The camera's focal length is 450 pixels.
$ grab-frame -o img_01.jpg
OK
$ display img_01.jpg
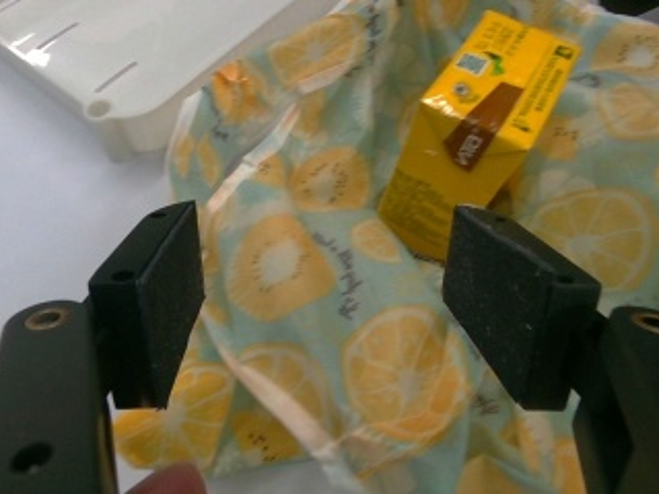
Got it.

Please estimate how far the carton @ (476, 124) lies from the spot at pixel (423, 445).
about 10.2 cm
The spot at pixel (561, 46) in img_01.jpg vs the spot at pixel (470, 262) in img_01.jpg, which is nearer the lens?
the spot at pixel (470, 262) in img_01.jpg
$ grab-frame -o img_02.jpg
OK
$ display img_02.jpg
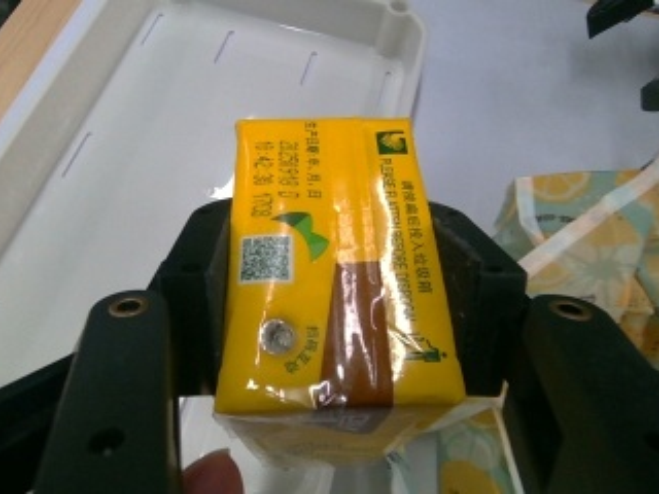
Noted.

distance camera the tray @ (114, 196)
about 26.0 cm
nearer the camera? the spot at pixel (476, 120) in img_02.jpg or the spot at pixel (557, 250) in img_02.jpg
the spot at pixel (557, 250) in img_02.jpg
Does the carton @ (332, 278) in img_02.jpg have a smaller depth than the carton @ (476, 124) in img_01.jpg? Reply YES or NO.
YES
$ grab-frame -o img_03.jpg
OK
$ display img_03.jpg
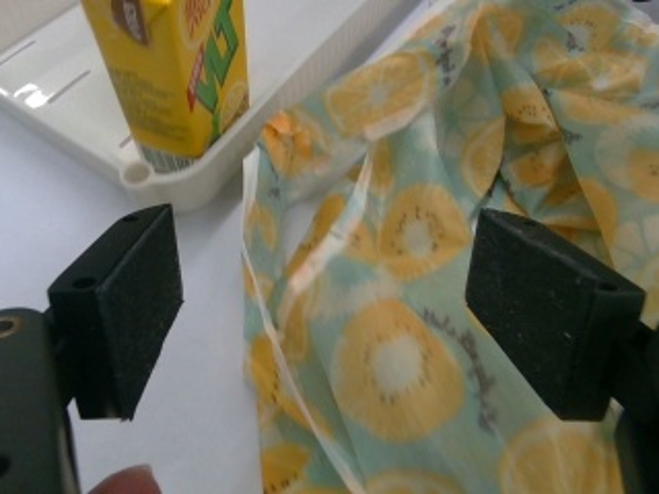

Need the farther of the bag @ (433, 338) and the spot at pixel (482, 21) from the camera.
the spot at pixel (482, 21)
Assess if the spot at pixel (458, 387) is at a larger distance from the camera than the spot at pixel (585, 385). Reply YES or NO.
YES
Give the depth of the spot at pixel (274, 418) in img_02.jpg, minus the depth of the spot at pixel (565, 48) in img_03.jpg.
-17.5 cm
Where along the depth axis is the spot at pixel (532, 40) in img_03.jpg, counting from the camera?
about 25.1 cm
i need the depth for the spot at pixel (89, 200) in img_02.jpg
about 25.7 cm
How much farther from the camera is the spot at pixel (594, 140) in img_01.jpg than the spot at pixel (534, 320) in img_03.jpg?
11.4 cm
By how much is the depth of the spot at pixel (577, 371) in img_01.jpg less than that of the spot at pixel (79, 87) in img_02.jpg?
18.7 cm
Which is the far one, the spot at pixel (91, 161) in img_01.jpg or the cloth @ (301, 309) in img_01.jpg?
the spot at pixel (91, 161) in img_01.jpg
